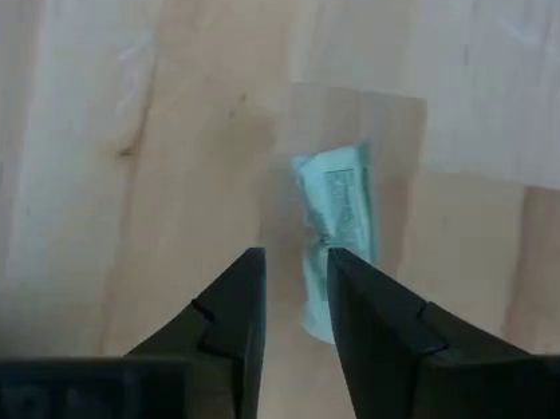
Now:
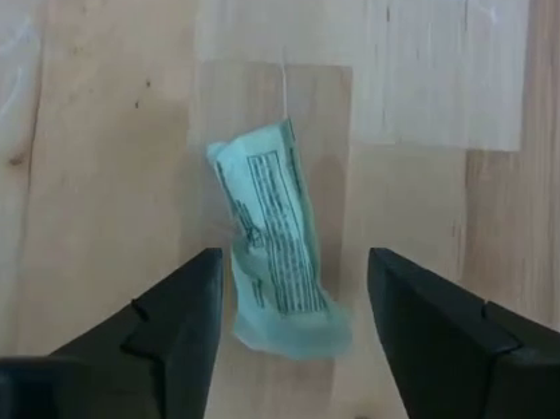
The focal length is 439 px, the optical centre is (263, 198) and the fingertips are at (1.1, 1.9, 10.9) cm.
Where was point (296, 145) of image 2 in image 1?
[370, 165]
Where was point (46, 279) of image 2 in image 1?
[140, 256]
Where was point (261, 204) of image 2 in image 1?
[334, 214]
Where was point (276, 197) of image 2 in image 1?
[348, 210]
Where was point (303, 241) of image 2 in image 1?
[368, 250]
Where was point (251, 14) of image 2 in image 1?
[340, 44]
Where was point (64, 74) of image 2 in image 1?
[173, 82]
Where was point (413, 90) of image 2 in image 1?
[482, 126]
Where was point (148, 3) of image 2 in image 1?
[249, 27]
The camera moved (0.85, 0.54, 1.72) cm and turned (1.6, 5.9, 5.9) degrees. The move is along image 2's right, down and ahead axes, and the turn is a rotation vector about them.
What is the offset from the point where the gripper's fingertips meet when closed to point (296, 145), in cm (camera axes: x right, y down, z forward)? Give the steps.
Same point in image 1: (370, 165)
Lens distortion: small
With the camera's turn undone = (370, 165) rotated by (-1.6, -5.9, -5.9) degrees = (320, 170)
Disparity in y = 170 - 145 = 25 px
Pixels from centre = 170 - 198 = -28 px
Depth = (focal length * move down - pixels from centre * move ahead) / disparity = (439 * 0.54 - (-28) * 1.72) / 25 = (237.06 - (-48.16)) / 25 = 285.22 / 25 = 11.4 cm
Right of the camera = (x - centre x) * depth / focal length = (296 - 263) * 11.4 / 439 = 0.9 cm
Down from the camera = (y - centre y) * depth / focal length = (145 - 198) * 11.4 / 439 = -1.4 cm
Offset = (right, down, depth) - fingertips = (0.9, -1.4, 11.4) - (1.1, 1.9, 10.9) = (-0.2, -3.3, 0.5) cm
Between the fingers? no
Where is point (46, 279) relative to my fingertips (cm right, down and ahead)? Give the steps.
Same point in image 1: (140, 256)
Lens distortion: small
With the camera's turn undone = (140, 256) rotated by (-1.6, -5.9, -5.9) degrees = (97, 286)
Disparity in x = 97 - 46 = 51 px
Pixels from centre = 97 - 263 = -166 px
Depth = (focal length * move right - pixels from centre * move ahead) / disparity = (439 * 0.85 - (-166) * 1.72) / 51 = (373.15 - (-285.52)) / 51 = 658.67 / 51 = 12.9 cm
Right of the camera = (x - centre x) * depth / focal length = (46 - 263) * 12.9 / 439 = -6.4 cm
Down from the camera = (y - centre y) * depth / focal length = (279 - 198) * 12.9 / 439 = 2.4 cm
Offset = (right, down, depth) - fingertips = (-6.4, 2.4, 12.9) - (1.1, 1.9, 10.9) = (-7.5, 0.5, 2.0) cm
Between the fingers? no
